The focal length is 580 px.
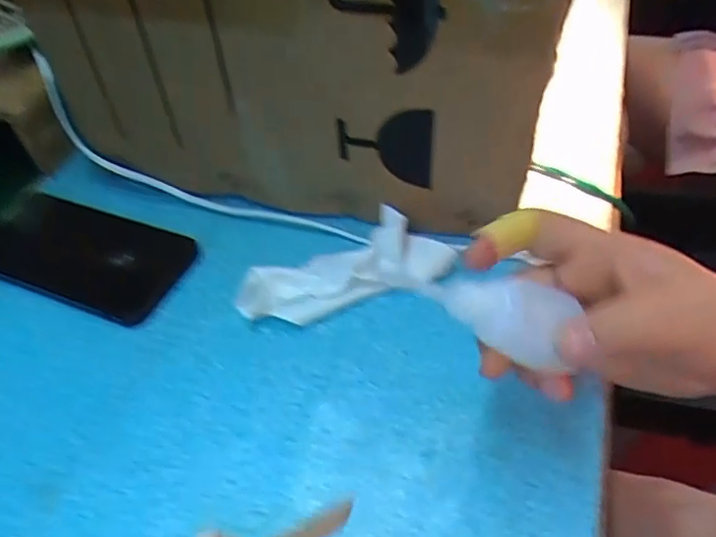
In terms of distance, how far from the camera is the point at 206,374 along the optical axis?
0.33 metres

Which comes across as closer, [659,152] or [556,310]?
[556,310]

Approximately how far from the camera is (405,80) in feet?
0.98

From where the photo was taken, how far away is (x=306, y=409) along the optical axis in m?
0.31

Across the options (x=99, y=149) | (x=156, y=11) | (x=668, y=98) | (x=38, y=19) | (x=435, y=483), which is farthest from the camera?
(x=668, y=98)

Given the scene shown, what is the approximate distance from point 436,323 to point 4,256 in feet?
1.38

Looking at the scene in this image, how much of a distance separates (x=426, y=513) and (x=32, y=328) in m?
0.26

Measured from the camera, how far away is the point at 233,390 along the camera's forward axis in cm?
31.9

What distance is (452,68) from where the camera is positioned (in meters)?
0.29

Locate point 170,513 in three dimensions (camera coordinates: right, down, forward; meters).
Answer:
(-0.089, 0.117, 0.275)

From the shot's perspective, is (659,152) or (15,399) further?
(659,152)

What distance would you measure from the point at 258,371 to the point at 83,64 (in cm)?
23.3

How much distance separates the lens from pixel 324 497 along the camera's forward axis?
0.903 feet

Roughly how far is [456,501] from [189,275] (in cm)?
21.8

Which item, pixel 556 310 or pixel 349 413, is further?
pixel 349 413

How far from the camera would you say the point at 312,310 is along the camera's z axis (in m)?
0.34

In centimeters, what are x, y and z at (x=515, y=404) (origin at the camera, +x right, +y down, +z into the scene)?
(8.1, 7.0, 29.8)

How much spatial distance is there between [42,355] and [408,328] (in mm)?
220

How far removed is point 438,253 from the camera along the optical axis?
14.13 inches

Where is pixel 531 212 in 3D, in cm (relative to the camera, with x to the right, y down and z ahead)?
(7.7, -2.5, 25.7)

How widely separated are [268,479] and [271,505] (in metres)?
0.01

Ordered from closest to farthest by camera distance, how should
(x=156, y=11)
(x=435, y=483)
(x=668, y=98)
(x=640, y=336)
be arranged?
(x=640, y=336) < (x=435, y=483) < (x=156, y=11) < (x=668, y=98)

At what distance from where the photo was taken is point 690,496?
38.7cm
